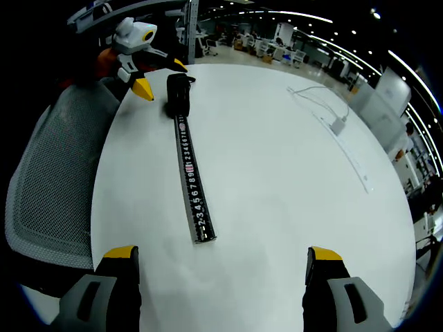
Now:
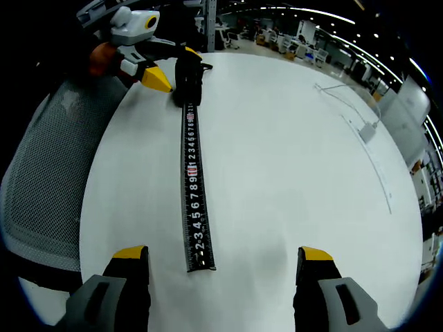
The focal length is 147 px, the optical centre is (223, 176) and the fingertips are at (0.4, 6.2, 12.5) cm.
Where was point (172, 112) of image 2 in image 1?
[165, 122]
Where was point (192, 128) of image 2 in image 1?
[184, 136]
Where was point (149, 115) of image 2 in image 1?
[144, 124]
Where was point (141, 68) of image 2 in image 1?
[133, 78]
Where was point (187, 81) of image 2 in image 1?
[178, 97]
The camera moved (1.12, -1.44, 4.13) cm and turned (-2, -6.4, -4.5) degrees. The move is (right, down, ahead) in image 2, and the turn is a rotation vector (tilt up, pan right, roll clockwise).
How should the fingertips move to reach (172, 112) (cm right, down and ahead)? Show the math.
Same point in image 1: (165, 122)
Lens distortion: significant, but it mostly cancels in the depth
With the camera's turn undone = (165, 122) rotated by (2, 6.4, 4.5) degrees = (187, 114)
Disparity in x = 187 − 172 = 15 px
Pixels from centre = 187 − 223 = -36 px
Depth = (focal length × move right − pixels from centre × move ahead) ÷ disparity = (147 × 1.12 − (-36) × 4.13) ÷ 15 = (164.64 − (-148.68)) ÷ 15 = 313.32 ÷ 15 = 20.9 cm
Right of the camera ≈ -8.1 cm
Down from the camera ≈ -10.3 cm
From the fingertips = (right, down, depth) − fingertips = (-8.1, -10.3, 20.9) − (0.4, 6.2, 12.5) = (-8.5, -16.5, 8.4) cm
Between the fingers? no
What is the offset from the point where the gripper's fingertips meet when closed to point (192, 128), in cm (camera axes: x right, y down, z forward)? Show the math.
Same point in image 1: (184, 136)
Lens distortion: small
With the camera's turn undone = (184, 136) rotated by (2, 6.4, 4.5) degrees = (204, 129)
Disparity in x = 204 − 192 = 12 px
Pixels from centre = 204 − 223 = -19 px
Depth = (focal length × move right − pixels from centre × move ahead) ÷ disparity = (147 × 1.12 − (-19) × 4.13) ÷ 12 = (164.64 − (-78.47)) ÷ 12 = 243.11 ÷ 12 = 20.3 cm
Right of the camera ≈ -4.6 cm
Down from the camera ≈ -6.9 cm
From the fingertips = (right, down, depth) − fingertips = (-4.6, -6.9, 20.3) − (0.4, 6.2, 12.5) = (-5.0, -13.1, 7.8) cm
Between the fingers? no
